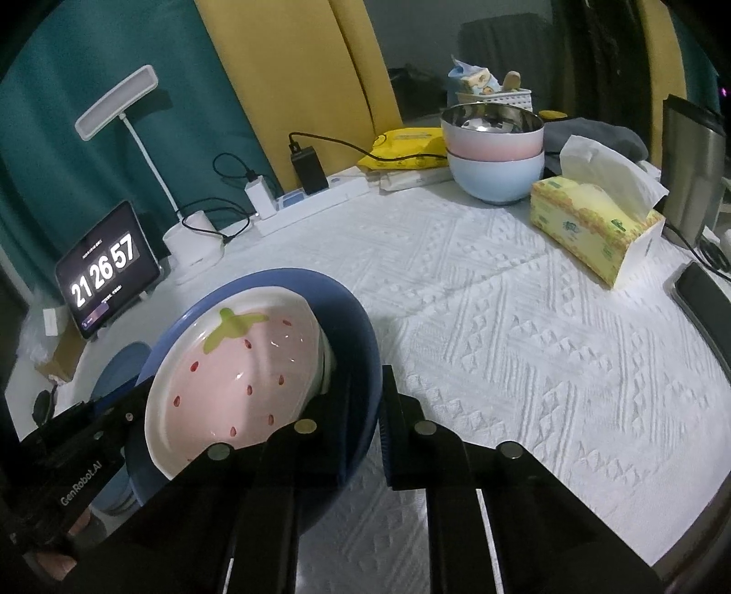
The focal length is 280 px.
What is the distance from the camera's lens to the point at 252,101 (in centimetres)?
32.2

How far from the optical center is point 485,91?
29.7 cm

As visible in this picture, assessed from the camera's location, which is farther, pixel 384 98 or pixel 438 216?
pixel 384 98

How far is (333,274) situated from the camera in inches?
11.37

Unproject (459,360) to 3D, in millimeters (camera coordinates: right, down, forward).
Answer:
(67, 43, 182)

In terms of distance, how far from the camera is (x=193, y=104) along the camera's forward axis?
313 millimetres

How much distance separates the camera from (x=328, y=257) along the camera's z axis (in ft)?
1.03

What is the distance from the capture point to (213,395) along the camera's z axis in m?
0.16

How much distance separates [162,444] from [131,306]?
1.450 ft

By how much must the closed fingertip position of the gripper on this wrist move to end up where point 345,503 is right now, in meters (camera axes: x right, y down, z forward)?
(-0.011, 0.086, 0.006)

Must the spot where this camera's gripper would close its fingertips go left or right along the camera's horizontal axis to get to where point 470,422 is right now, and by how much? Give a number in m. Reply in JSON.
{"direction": "right", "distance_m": 0.065}

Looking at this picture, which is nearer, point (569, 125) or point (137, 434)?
point (137, 434)

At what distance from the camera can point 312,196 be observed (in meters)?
0.40

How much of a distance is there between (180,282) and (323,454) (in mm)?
434

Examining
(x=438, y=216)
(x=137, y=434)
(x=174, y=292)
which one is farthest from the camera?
(x=174, y=292)

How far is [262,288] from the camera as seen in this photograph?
0.16 m

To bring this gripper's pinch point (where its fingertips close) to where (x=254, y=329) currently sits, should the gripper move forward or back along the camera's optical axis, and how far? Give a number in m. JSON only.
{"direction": "forward", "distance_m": 0.040}

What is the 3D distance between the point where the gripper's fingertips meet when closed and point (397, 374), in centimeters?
6.8

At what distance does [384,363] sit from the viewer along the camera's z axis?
201 millimetres

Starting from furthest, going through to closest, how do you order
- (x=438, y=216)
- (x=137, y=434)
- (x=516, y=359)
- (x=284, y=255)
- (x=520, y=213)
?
(x=284, y=255) → (x=438, y=216) → (x=520, y=213) → (x=516, y=359) → (x=137, y=434)

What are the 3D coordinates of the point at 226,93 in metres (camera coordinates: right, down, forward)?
(-0.222, -0.336, 0.331)

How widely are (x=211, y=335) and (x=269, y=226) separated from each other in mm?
274

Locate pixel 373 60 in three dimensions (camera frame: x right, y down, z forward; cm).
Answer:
(1.7, -34.8, 30.3)

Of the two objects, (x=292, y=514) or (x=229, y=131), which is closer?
(x=292, y=514)

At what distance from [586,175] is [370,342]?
0.24 metres

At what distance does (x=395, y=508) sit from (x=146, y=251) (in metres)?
0.53

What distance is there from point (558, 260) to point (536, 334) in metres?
0.09
